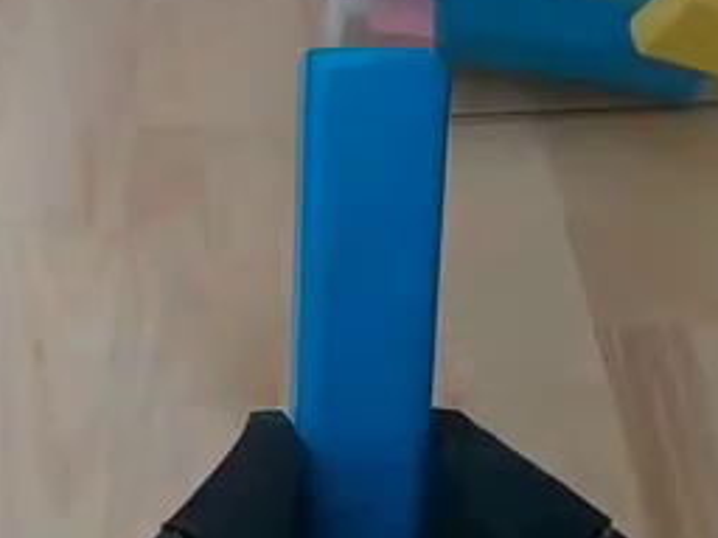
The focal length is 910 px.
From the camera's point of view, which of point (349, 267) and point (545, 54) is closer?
point (349, 267)

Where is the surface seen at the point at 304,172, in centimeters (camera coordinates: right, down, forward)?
(-0.6, -1.0, 9.4)

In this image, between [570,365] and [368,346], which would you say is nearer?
[368,346]

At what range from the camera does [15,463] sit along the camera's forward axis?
0.777ft

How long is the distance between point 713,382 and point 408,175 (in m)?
0.20

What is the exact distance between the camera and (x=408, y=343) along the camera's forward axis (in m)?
0.10

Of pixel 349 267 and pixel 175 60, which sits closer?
pixel 349 267

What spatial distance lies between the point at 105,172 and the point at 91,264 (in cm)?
4.0

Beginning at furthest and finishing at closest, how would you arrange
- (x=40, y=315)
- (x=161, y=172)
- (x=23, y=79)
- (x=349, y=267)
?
(x=23, y=79) → (x=161, y=172) → (x=40, y=315) → (x=349, y=267)

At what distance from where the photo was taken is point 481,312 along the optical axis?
0.28 m

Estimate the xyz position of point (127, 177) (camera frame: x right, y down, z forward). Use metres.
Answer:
(-0.079, -0.031, 0.303)

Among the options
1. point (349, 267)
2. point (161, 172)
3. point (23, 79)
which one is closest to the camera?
point (349, 267)

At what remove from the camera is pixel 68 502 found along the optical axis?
0.760ft

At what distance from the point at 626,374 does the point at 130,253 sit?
0.504 ft

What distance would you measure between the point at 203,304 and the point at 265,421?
176 mm

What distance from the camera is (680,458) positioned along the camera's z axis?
0.26 meters

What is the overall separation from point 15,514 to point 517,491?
18.4cm

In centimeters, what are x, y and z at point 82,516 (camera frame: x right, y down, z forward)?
(-7.3, 6.5, 23.0)

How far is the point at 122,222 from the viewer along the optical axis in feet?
0.95

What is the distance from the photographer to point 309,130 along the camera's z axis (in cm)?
9.5

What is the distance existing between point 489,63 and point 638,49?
0.161 ft

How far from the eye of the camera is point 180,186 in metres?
0.30

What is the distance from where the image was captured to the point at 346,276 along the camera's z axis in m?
0.10
